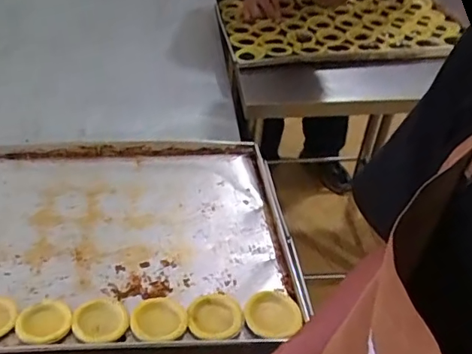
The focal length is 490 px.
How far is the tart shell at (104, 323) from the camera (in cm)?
64.9
